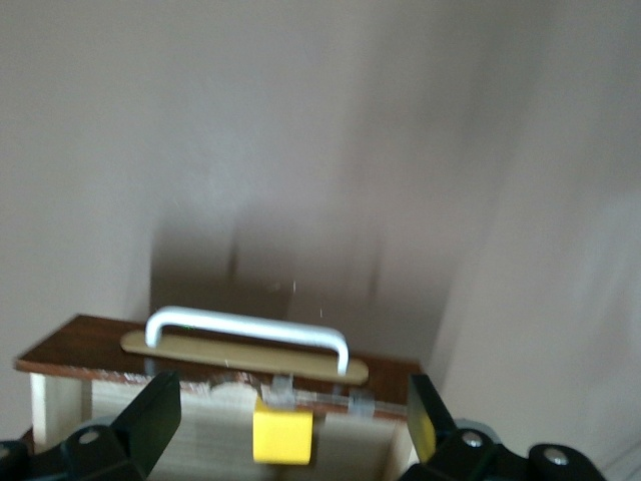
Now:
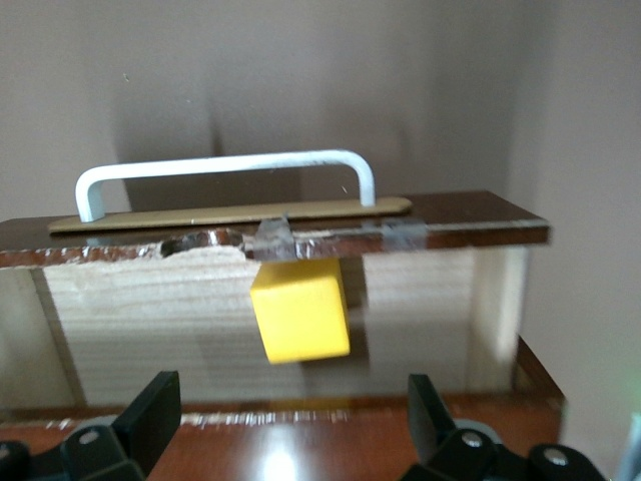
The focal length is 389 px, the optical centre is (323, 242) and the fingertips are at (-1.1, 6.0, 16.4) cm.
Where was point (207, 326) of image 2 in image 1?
[206, 415]
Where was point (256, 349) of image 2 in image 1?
[238, 438]
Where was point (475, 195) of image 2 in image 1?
[409, 369]
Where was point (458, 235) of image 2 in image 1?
[392, 414]
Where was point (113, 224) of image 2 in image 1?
[171, 353]
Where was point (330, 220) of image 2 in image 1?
[317, 382]
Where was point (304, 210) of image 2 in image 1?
[301, 367]
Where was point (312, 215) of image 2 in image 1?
[307, 376]
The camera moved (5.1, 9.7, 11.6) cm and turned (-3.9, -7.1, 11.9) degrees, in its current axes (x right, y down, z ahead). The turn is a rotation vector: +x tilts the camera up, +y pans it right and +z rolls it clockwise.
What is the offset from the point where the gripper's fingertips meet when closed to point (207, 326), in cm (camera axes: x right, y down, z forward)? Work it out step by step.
In image 1: (206, 415)
Lens distortion: small
With the camera's turn undone = (206, 415) rotated by (3.9, 7.1, -11.9) degrees = (292, 395)
Parallax in x = 292 - 207 = 85 px
Pixels from centre = 292 - 323 = -31 px
Depth = (focal length · move right - pixels from centre · move ahead) / parallax = (389 · 5.1 - (-31) · 11.6) / 85 = (1983.9 - (-359.6)) / 85 = 2343.5 / 85 = 27.6 cm
Right of the camera = (x - centre x) · depth / focal length = (207 - 323) · 27.6 / 389 = -8.2 cm
Down from the camera = (y - centre y) · depth / focal length = (326 - 242) · 27.6 / 389 = 6.0 cm
Offset = (right, down, depth) - fingertips = (-8.2, 6.0, 27.6) - (-1.1, 6.0, 16.4) = (-7.1, 0.0, 11.2) cm
Would closing now pinch that exact spot? no
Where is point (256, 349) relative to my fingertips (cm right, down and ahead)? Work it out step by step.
In image 1: (238, 438)
Lens distortion: small
With the camera's turn undone = (238, 438) rotated by (3.9, 7.1, -11.9) degrees = (326, 411)
Parallax in x = 326 - 256 = 70 px
Pixels from centre = 326 - 323 = 3 px
Depth = (focal length · move right - pixels from centre · move ahead) / parallax = (389 · 5.1 - 3 · 11.6) / 70 = (1983.9 - 34.8) / 70 = 1949.1 / 70 = 27.8 cm
Right of the camera = (x - centre x) · depth / focal length = (256 - 323) · 27.8 / 389 = -4.8 cm
Down from the camera = (y - centre y) · depth / focal length = (349 - 242) · 27.8 / 389 = 7.6 cm
Offset = (right, down, depth) - fingertips = (-4.8, 7.6, 27.8) - (-1.1, 6.0, 16.4) = (-3.7, 1.6, 11.4) cm
Would closing now pinch that exact spot? no
